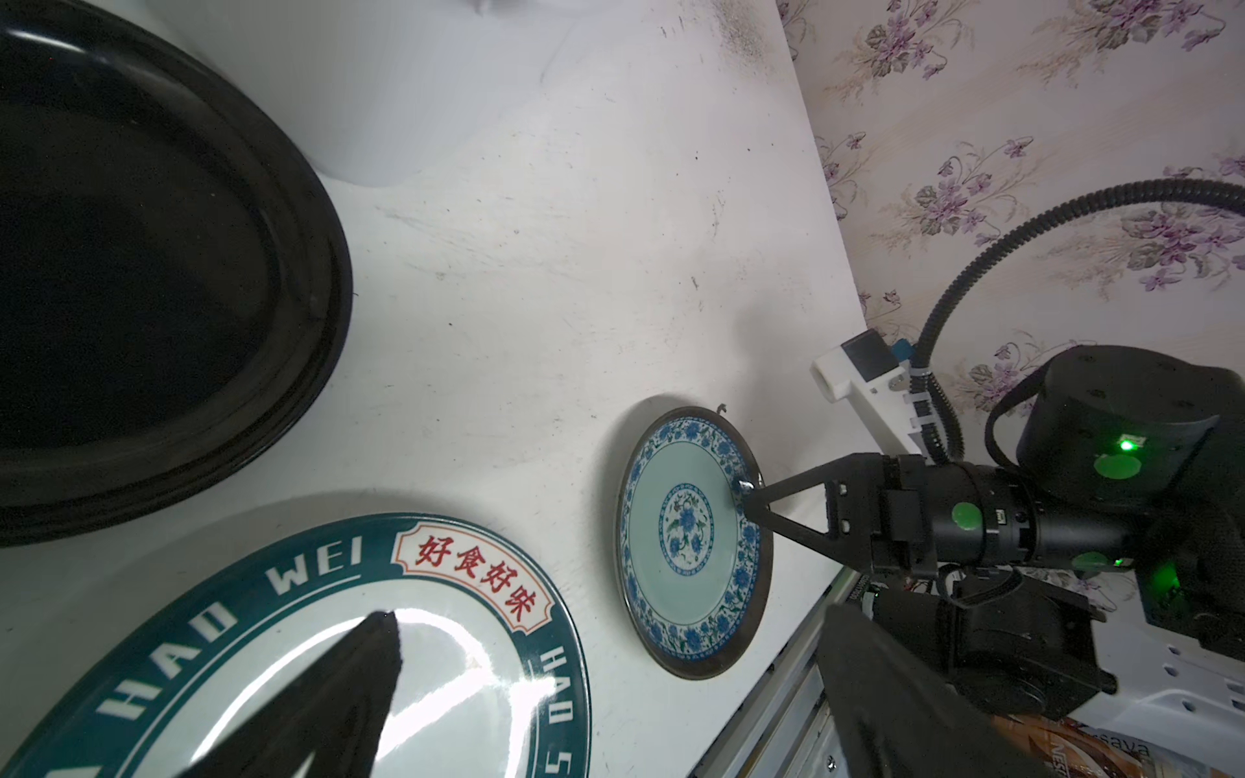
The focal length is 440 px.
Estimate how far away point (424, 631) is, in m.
0.180
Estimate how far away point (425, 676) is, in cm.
17.7
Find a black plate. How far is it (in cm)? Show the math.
Pixel: (175, 260)
Edges: (175, 48), (175, 501)
Size in the image = 501 − 48 = 453 px
Physical size ≈ 13.8 cm
Distance from the camera = focal length × physical size ÷ size in the image = 440 × 13.8 ÷ 453 = 13.4 cm
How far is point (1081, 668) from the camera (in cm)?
28.8
